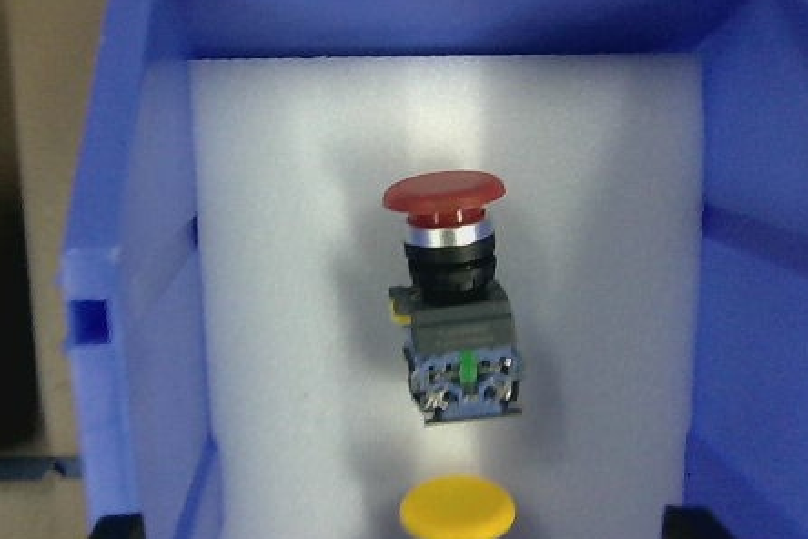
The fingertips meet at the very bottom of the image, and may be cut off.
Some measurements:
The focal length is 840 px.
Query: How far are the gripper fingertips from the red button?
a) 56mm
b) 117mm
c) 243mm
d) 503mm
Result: b
